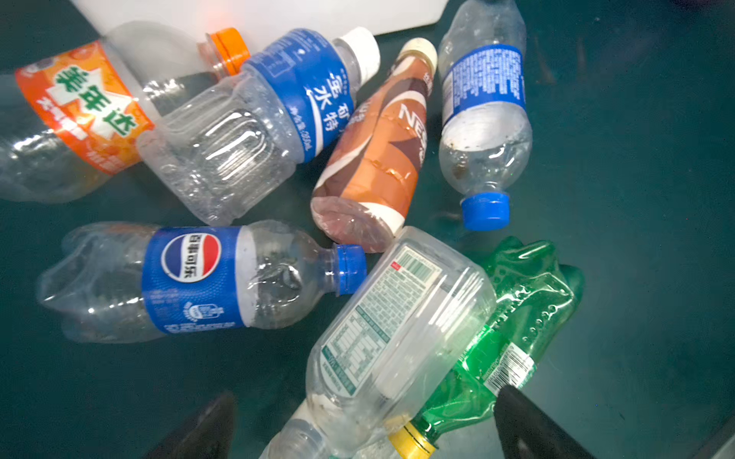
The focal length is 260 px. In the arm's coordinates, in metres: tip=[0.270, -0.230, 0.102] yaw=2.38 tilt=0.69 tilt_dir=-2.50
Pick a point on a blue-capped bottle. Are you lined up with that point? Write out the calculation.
Blue-capped bottle: at (141, 282)
Spot straight below the gripper: (352, 370)
Error right in the picture ≈ -0.098 m
Error up in the picture ≈ 0.039 m
Picture right, in the arm's axes = (cos(yaw), sin(yaw)) = (cos(2.38), sin(2.38)) = (-0.724, 0.690)
Picture up, in the arm's axes = (-sin(yaw), cos(yaw)) = (-0.690, -0.724)
Move = error right × picture right + error up × picture up = -0.098 × (-0.724, 0.690) + 0.039 × (-0.690, -0.724) = (0.044, -0.096) m
Target = tip + move = (0.270, -0.230) + (0.044, -0.096) = (0.314, -0.326) m
Length of the move = √(0.044² + (-0.096)²) = 0.106 m
Lined up (within 0.02 m)? 0.106 ≥ 0.02, so no
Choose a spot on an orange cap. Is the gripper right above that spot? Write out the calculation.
Orange cap: at (228, 42)
Spot straight below the gripper: (352, 370)
Error right in the picture ≈ -0.077 m
Error up in the picture ≈ 0.178 m
Picture right, in the arm's axes = (cos(yaw), sin(yaw)) = (cos(2.38), sin(2.38)) = (-0.724, 0.690)
Picture up, in the arm's axes = (-sin(yaw), cos(yaw)) = (-0.690, -0.724)
Move = error right × picture right + error up × picture up = -0.077 × (-0.724, 0.690) + 0.178 × (-0.690, -0.724) = (-0.067, -0.182) m
Target = tip + move = (0.270, -0.230) + (-0.067, -0.182) = (0.203, -0.412) m
Length of the move = √((-0.067)² + (-0.182)²) = 0.194 m
Lined up (within 0.02 m)? 0.194 ≥ 0.02, so no
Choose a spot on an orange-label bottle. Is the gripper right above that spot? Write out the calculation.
Orange-label bottle: at (75, 91)
Spot straight below the gripper: (352, 370)
Error right in the picture ≈ -0.139 m
Error up in the picture ≈ 0.127 m
Picture right, in the arm's axes = (cos(yaw), sin(yaw)) = (cos(2.38), sin(2.38)) = (-0.724, 0.690)
Picture up, in the arm's axes = (-sin(yaw), cos(yaw)) = (-0.690, -0.724)
Move = error right × picture right + error up × picture up = -0.139 × (-0.724, 0.690) + 0.127 × (-0.690, -0.724) = (0.013, -0.188) m
Target = tip + move = (0.270, -0.230) + (0.013, -0.188) = (0.283, -0.418) m
Length of the move = √(0.013² + (-0.188)²) = 0.188 m
Lined up (within 0.02 m)? 0.188 ≥ 0.02, so no
